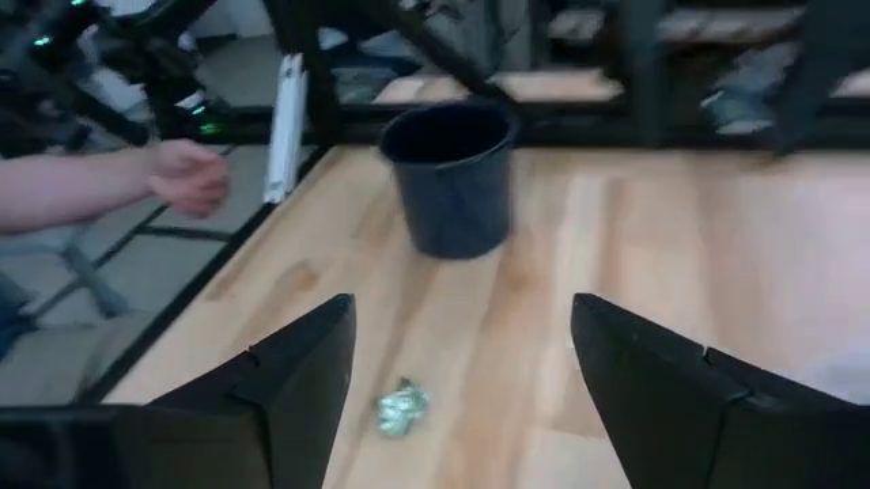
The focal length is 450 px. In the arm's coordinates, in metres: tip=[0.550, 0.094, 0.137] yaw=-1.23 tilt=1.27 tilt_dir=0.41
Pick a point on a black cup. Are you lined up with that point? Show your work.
Black cup: pixel (449, 140)
Spot straight below the gripper: below the image
Offset right in the image ≈ -0.013 m
Offset up in the image ≈ 0.249 m
Image right, in the arm's axes = (cos(yaw), sin(yaw)) = (cos(-1.23), sin(-1.23)) = (0.334, -0.942)
Image up, in the arm's axes = (-sin(yaw), cos(yaw)) = (0.942, 0.334)
Move = offset right × image right + offset up × image up = -0.013 × (0.334, -0.942) + 0.249 × (0.942, 0.334) = (0.230, 0.095) m
Target = tip + move = (0.550, 0.094) + (0.230, 0.095) = (0.780, 0.189) m
Distance to move = √(0.230² + 0.095²) = 0.249 m
Lined up (within 0.02 m)? 0.249 ≥ 0.02, so no
